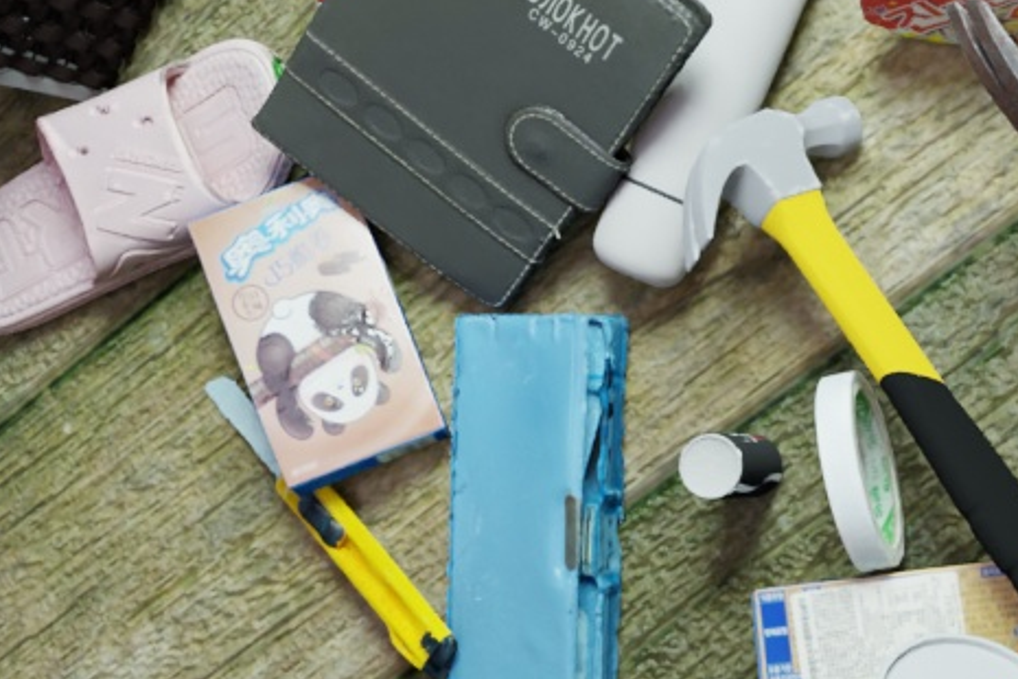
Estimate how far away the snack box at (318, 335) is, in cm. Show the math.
Endpoints: (264, 192), (368, 464)
True size ≈ 15.1 cm
Size in pixels = √((368 - 264)² + (464 - 192)²) = 291 px
Focal length ≈ 2010 px
Depth = focal length × true size / size in pixels = 2010 × 15.1 / 291 = 104.3 cm
